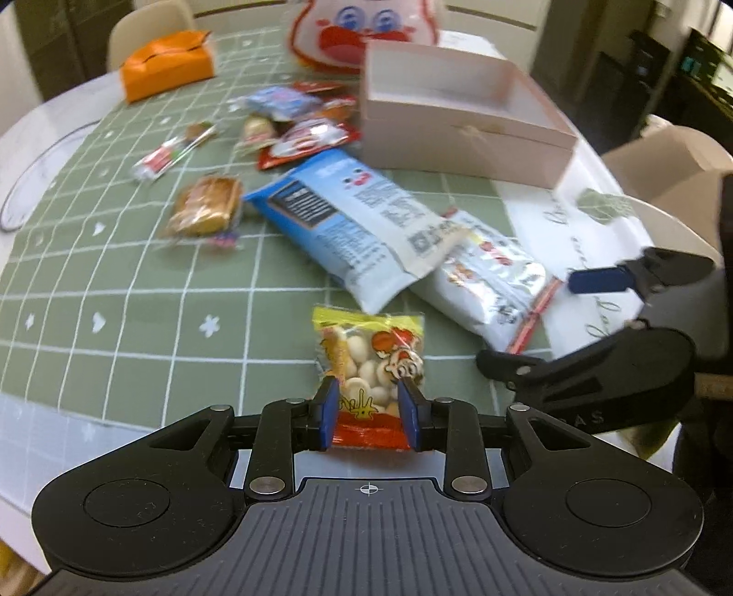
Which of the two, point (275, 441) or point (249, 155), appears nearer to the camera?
point (275, 441)

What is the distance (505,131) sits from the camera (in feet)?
0.814

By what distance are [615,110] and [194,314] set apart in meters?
2.316

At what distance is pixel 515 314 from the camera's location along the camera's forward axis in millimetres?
199

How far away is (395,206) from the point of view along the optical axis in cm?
22.4

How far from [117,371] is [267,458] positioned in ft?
0.609

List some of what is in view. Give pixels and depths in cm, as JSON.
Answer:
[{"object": "orange tissue box", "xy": [167, 63], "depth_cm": 35.5}, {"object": "clown-face bag", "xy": [361, 32], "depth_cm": 33.7}]

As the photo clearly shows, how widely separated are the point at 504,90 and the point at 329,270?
377mm

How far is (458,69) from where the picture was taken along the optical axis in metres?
0.358

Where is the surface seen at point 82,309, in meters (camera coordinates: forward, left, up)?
(0.202, 0.226, -0.005)

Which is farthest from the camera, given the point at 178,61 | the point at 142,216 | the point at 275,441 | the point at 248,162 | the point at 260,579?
the point at 178,61

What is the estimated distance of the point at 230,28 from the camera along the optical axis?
3.140ft

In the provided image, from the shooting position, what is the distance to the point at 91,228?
244 mm

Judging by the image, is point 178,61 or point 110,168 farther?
point 178,61

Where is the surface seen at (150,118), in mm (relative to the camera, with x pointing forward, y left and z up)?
(347, 296, 251)

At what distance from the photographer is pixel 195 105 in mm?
358

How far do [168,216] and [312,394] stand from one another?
0.650 ft

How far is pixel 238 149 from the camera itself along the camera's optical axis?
0.301 metres
